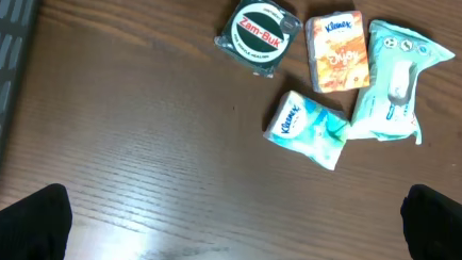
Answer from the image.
For a narrow frame that holds only half the photo, right or left, which half should go in so the long teal pack seen at (405, 52) is excluded? Answer: left
Of the long teal pack seen at (405, 52) and the orange Kleenex pack seen at (335, 41), how many sit further left in the photo than the orange Kleenex pack seen at (335, 41): one or none? Answer: none
